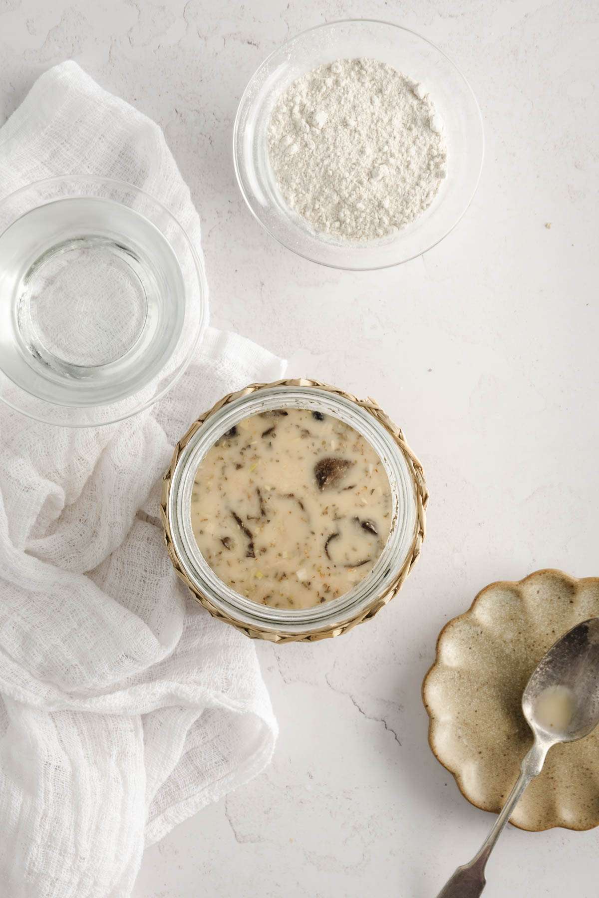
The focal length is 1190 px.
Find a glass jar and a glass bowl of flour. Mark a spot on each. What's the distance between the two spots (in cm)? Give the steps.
Glass jar: at (364, 589), depth ≈ 52.0 cm
Glass bowl of flour: at (357, 143), depth ≈ 56.3 cm
Gap in the image plane ≈ 20.7 cm
Depth gap = 56.3 − 52.0 = 4.3 cm
Distance = √(gap in the image plane² + depth gap²) = √(20.7² + 4.3²) = 21.1 cm
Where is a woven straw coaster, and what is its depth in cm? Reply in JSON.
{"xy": [379, 599], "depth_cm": 51.6}
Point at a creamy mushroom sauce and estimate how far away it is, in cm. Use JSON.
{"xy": [292, 507], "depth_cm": 51.6}
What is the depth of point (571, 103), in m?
0.598
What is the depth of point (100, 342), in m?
0.551
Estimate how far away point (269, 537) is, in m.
0.517
